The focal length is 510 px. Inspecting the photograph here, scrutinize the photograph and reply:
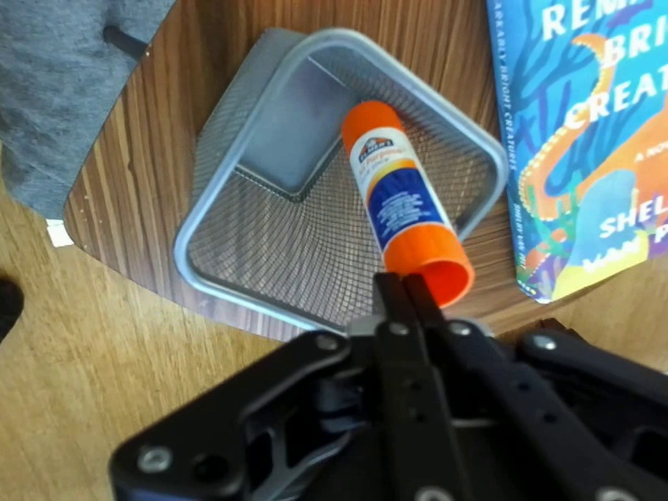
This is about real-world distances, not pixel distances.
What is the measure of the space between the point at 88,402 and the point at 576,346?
1749 mm

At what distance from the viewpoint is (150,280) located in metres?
0.294

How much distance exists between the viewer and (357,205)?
313 millimetres

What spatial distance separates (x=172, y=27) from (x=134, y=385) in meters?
1.571

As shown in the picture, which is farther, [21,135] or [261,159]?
[21,135]

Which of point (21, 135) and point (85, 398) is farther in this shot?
point (85, 398)

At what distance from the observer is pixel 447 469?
75mm

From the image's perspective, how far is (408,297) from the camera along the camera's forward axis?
0.493 ft

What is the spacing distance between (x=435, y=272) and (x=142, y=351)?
1537 millimetres

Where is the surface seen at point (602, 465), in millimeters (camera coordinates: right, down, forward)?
(39, 31, 76)

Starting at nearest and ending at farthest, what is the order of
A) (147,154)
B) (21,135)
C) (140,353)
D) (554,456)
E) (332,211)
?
(554,456), (147,154), (332,211), (21,135), (140,353)

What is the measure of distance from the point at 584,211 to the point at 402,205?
20.2cm

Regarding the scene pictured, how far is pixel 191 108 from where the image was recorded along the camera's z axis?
0.827 feet

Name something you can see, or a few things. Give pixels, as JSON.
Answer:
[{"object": "grey mesh basket", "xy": [292, 258]}]

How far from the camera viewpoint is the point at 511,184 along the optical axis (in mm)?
331

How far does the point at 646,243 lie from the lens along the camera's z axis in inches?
14.48

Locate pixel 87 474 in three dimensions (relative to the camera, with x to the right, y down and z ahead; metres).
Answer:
(-0.864, 0.786, 1.741)

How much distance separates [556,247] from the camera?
345 mm
